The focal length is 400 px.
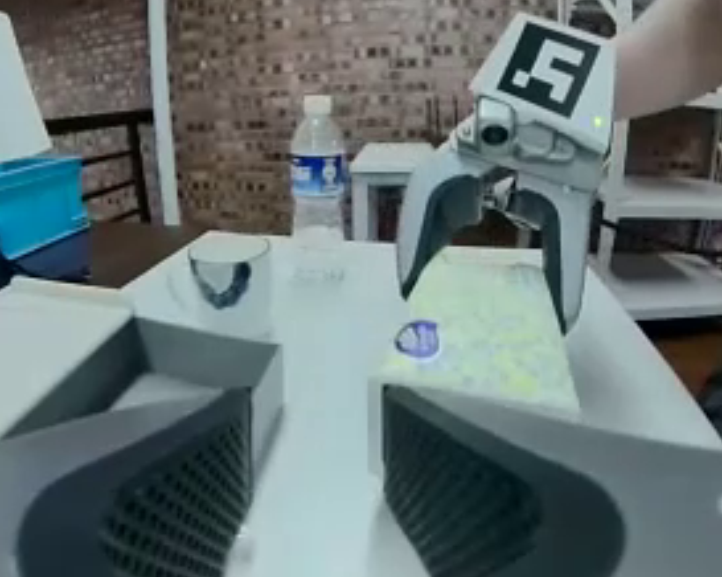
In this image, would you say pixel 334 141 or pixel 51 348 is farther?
pixel 334 141

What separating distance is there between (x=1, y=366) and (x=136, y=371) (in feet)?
0.368

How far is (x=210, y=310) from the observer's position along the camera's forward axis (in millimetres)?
342

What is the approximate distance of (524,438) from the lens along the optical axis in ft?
0.275

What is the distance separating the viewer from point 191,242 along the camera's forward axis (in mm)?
630

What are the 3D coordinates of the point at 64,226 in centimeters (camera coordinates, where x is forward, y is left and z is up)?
(63.0, 55.5, 9.4)

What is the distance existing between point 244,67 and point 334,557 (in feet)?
7.318

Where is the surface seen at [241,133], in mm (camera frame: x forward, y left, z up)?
(2047, 669, 855)

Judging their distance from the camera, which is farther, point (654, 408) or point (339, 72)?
point (339, 72)

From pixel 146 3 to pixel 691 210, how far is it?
2915 millimetres

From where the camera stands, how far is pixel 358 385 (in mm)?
334

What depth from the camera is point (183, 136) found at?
6.878ft

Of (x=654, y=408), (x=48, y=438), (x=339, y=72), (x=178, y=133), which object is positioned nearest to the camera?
(x=48, y=438)

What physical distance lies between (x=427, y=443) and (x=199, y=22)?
2447 mm

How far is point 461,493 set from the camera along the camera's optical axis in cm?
8.9

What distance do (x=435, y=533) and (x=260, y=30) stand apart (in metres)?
2.269

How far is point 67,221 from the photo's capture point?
63.4 centimetres

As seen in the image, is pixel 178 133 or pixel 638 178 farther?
pixel 178 133

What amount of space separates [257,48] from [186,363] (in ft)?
6.775

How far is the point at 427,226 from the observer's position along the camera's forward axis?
0.275m

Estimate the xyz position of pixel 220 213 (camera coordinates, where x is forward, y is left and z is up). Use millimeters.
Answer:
(2277, 845, 436)

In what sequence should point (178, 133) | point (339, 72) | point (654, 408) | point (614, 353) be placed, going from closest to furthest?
point (654, 408)
point (614, 353)
point (339, 72)
point (178, 133)

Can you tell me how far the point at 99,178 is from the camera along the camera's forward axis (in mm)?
2275
